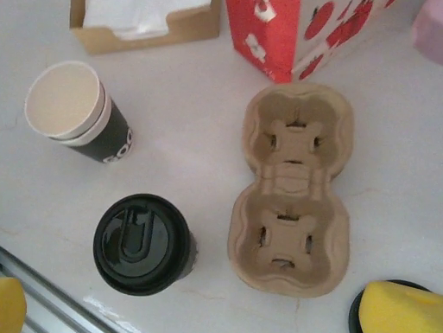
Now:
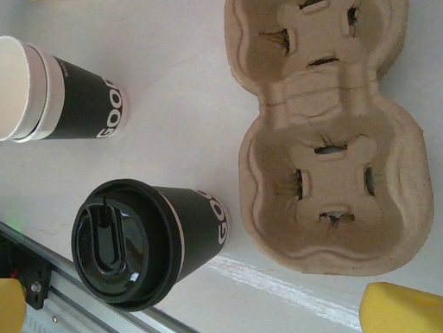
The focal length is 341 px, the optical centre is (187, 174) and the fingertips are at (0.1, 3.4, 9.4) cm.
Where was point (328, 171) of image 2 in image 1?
[284, 232]
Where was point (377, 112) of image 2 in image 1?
[327, 200]
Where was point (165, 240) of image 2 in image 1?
[180, 246]
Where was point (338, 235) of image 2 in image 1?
[287, 272]
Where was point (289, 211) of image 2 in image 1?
[253, 252]
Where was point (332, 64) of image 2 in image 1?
[304, 165]
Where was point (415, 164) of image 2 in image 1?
[344, 234]
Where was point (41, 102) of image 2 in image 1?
[93, 119]
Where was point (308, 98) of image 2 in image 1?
[289, 180]
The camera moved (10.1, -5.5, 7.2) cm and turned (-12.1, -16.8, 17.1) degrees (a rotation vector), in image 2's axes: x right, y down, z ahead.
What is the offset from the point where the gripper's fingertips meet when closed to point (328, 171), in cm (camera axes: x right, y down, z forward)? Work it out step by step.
Match in image 1: (284, 232)
Lens distortion: small
With the camera's turn undone = (284, 232) rotated by (12.1, 16.8, -17.1) degrees = (408, 111)
Shift in x = 408 − 328 = 80 px
Pixels from centre = 408 − 187 = 221 px
Depth = (focal length × move right − pixels from centre × move ahead) ÷ shift = (341 × 10.1 − 221 × 7.2) ÷ 80 = (3444.1 − 1591.2) ÷ 80 = 1852.9 ÷ 80 = 23.2 cm
Right of the camera = (x − centre x) × depth ÷ focal length = (328 − 187) × 23.2 ÷ 341 = 9.6 cm
Down from the camera = (y − centre y) × depth ÷ focal length = (171 − 174) × 23.2 ÷ 341 = -0.2 cm
From the fingertips = (right, down, depth) − fingertips = (9.6, -0.2, 23.2) − (0.1, 3.4, 9.4) = (9.5, -3.6, 13.8) cm
Between the fingers? no
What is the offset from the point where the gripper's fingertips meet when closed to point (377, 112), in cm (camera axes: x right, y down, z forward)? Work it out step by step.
Match in image 1: (327, 200)
Lens distortion: small
With the camera's turn undone = (327, 200) rotated by (12.1, 16.8, -17.1) degrees = (458, 57)
Shift in x = 458 − 377 = 81 px
Pixels from centre = 458 − 187 = 271 px
Depth = (focal length × move right − pixels from centre × move ahead) ÷ shift = (341 × 10.1 − 271 × 7.2) ÷ 81 = (3444.1 − 1951.2) ÷ 81 = 1492.9 ÷ 81 = 18.4 cm
Right of the camera ≈ 10.4 cm
Down from the camera ≈ -3.4 cm
From the fingertips = (right, down, depth) − fingertips = (10.4, -3.4, 18.4) − (0.1, 3.4, 9.4) = (10.3, -6.8, 9.0) cm
Between the fingers? no
